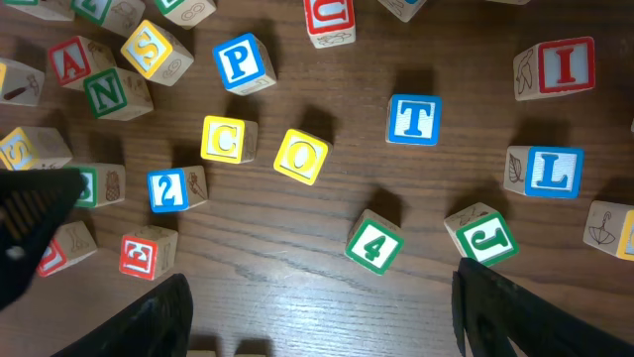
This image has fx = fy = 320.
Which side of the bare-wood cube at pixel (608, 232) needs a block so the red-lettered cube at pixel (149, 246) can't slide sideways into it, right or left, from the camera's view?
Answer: Left
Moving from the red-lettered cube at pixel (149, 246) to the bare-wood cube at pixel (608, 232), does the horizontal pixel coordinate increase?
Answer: Yes
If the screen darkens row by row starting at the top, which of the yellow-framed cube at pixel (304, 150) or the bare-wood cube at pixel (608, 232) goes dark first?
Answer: The yellow-framed cube
